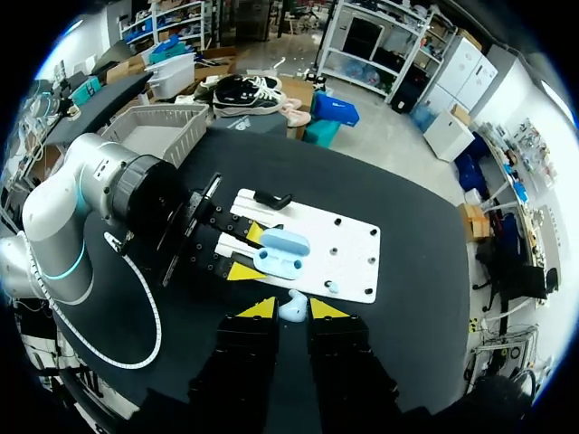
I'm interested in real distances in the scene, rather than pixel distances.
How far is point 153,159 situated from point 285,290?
26.6 cm

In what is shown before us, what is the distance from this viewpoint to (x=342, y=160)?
449 millimetres

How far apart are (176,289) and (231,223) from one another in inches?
7.76

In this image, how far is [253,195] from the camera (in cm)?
33.2

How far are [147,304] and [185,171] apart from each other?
293mm

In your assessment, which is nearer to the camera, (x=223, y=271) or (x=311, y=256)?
(x=223, y=271)

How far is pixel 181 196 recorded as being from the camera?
0.543 ft

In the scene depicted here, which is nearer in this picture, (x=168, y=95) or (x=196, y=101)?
(x=196, y=101)

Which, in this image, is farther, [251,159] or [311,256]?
[251,159]

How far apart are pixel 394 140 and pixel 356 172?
194.8 centimetres

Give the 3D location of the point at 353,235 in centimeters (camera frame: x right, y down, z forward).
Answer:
(11.6, 1.6, 35.8)

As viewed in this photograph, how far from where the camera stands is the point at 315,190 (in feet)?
1.301

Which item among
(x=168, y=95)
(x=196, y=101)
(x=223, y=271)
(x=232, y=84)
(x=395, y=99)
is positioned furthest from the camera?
(x=395, y=99)

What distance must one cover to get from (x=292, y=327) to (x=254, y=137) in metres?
0.432

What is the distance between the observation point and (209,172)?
377mm

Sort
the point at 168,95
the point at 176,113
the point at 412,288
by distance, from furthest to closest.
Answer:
1. the point at 168,95
2. the point at 176,113
3. the point at 412,288

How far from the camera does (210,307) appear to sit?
27.2 cm

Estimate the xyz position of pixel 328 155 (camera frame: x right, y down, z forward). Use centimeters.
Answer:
(8.8, -17.8, 44.8)

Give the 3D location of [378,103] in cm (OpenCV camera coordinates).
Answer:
(128.0, -186.2, 222.3)

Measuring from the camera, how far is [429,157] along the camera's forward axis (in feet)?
6.167

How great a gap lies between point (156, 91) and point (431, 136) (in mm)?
3180

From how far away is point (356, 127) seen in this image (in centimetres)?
177.7

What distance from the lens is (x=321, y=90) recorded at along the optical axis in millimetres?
1259
